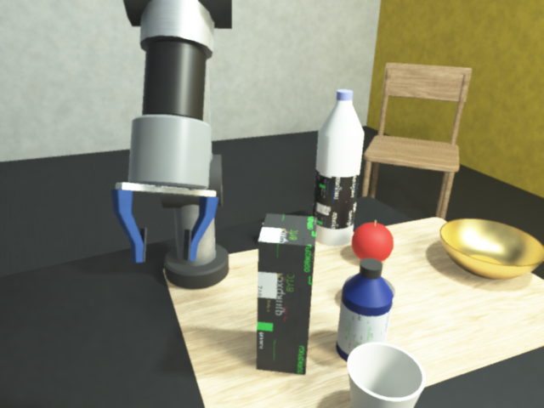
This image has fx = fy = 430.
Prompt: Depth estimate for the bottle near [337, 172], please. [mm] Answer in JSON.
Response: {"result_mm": 841}

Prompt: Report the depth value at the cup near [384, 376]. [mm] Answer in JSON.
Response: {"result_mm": 547}

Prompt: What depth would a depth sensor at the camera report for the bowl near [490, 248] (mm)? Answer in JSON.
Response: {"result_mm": 889}

